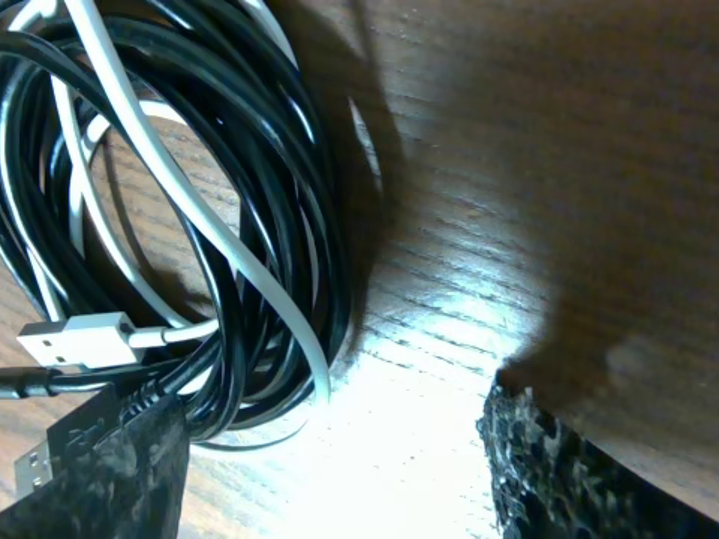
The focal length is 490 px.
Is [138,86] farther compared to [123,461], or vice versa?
[138,86]

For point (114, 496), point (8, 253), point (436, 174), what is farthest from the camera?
point (8, 253)

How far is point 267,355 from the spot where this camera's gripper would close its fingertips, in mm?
21

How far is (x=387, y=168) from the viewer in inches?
3.37

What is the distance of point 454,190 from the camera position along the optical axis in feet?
0.273

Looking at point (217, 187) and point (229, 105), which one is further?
point (217, 187)

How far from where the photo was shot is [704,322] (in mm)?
78

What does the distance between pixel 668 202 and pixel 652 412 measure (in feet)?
0.121

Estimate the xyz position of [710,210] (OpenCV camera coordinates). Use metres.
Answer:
(0.050, -0.008, 0.072)

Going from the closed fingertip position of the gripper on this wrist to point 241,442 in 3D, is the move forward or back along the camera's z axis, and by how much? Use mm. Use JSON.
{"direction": "forward", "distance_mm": 33}

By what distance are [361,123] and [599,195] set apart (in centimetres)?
4.0

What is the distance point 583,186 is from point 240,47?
5.8 cm

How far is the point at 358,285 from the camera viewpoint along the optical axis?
97mm

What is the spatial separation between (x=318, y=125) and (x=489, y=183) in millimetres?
30

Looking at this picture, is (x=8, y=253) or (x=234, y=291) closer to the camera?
(x=234, y=291)

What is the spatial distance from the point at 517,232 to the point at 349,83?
0.038 meters

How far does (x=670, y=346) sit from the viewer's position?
0.081 metres

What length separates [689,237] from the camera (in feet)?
0.243

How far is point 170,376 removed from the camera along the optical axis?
0.101m

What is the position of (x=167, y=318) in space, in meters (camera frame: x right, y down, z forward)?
(-0.046, 0.012, 0.113)

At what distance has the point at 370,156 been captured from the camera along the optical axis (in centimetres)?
8.6

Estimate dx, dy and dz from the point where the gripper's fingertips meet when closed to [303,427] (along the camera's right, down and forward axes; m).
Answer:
(-0.008, 0.004, 0.022)

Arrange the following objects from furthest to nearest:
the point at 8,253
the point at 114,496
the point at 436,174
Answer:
the point at 8,253, the point at 436,174, the point at 114,496

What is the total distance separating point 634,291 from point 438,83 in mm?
45

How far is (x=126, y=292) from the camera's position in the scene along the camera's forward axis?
11.9 centimetres

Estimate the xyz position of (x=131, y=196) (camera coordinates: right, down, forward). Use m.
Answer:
(-0.053, -0.017, 0.109)

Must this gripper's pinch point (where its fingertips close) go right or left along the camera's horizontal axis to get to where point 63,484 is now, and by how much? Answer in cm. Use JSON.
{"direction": "left", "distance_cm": 3.2}
